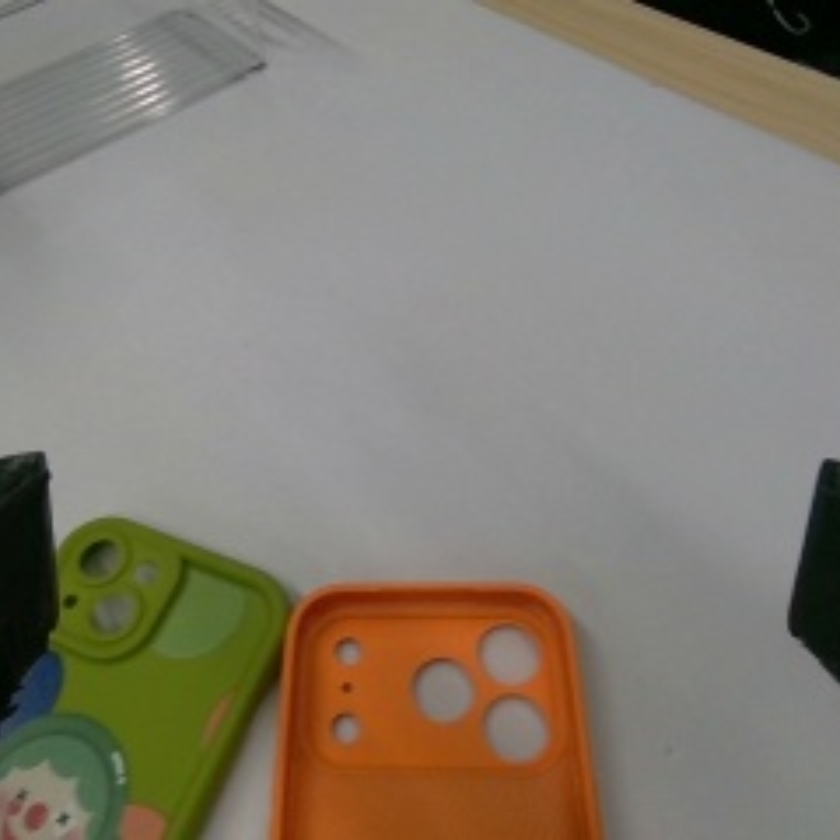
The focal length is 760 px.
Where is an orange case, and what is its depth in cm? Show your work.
Position in the image: (390, 764)
Opposite edges: (285, 712), (582, 712)
Size in pixels = 582 - 285 = 297 px
Physical size ~ 7.5 cm
Distance from the camera = focal length * physical size / size in pixels = 760 * 7.5 / 297 = 19.2 cm
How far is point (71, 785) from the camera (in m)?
0.18
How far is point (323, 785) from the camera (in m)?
0.19
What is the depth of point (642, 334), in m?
0.27
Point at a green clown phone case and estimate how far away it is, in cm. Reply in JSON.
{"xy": [103, 768], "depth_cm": 18.7}
